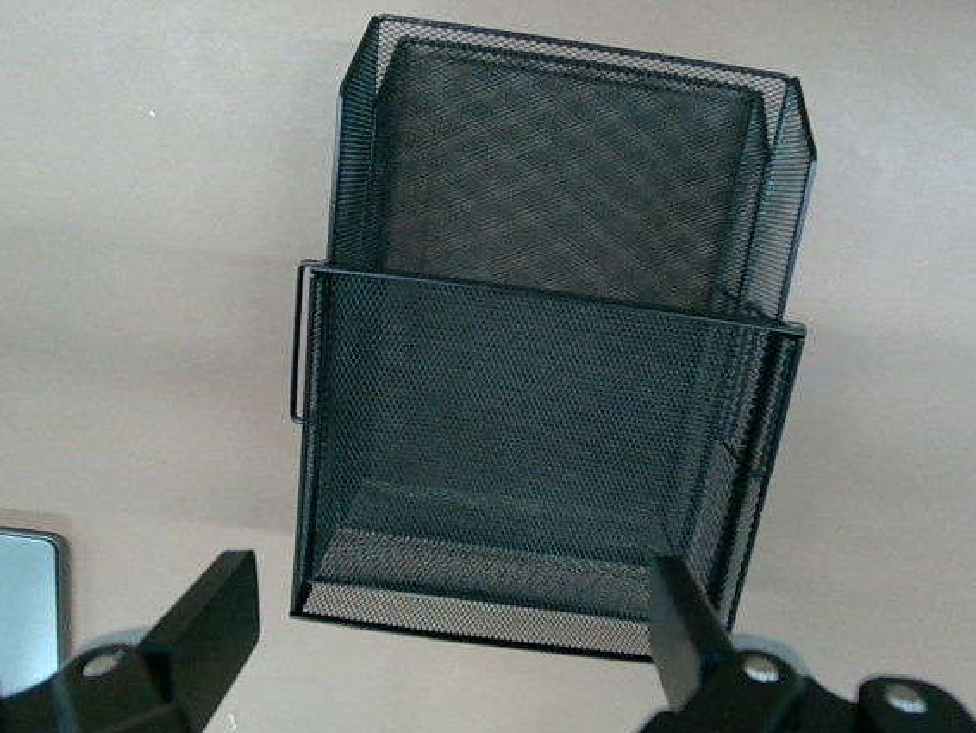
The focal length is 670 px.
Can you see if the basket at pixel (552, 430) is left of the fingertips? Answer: No.
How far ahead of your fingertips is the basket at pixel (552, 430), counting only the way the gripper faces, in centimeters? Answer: 32.0
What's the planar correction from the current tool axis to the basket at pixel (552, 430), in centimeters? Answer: 4.9 right, then 5.2 down
